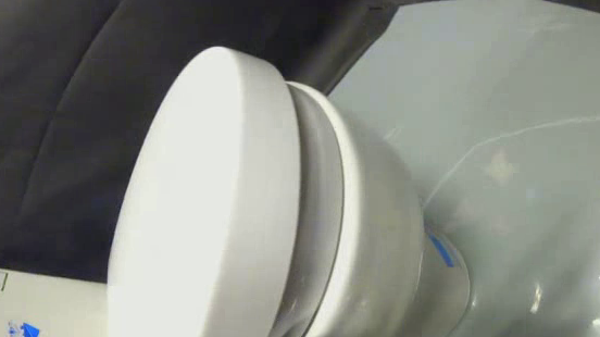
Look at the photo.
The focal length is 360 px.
camera to the quilted black booth wall at pixel column 76, row 50 distance pls
Roughly is fine. Tell me briefly. 63 cm from the camera.
distance the surface at column 21, row 215 and the surface at column 96, row 295
Roughly is fine. Tell me briefly. Straight line: 50 cm.
Distance of the quilted black booth wall at pixel column 76, row 50 relative to the glossy grey floor at pixel column 565, row 191? Roughly is fine. Tell me briefly. Around 94 cm, point to point.
the camera and the surface at column 550, row 323 more than 60 cm apart? Write 1 for yes and 0 for no. 0
